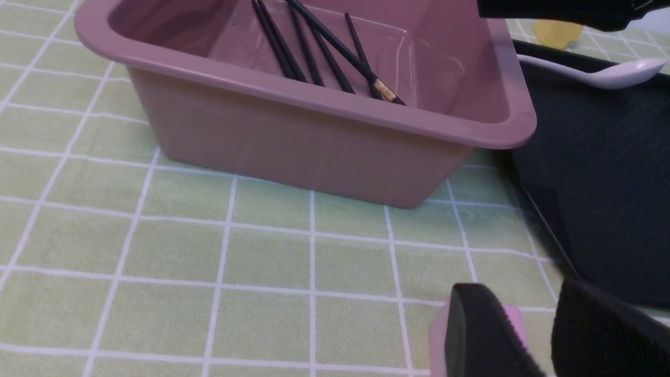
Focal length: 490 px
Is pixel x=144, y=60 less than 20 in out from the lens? yep
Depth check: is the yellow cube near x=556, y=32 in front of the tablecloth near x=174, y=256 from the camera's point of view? nope
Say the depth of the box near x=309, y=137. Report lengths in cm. about 24.9 cm
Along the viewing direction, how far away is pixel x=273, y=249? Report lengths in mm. about 264 mm
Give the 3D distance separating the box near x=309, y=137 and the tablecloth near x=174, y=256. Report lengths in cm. about 9.1 cm
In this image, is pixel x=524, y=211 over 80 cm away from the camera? nope
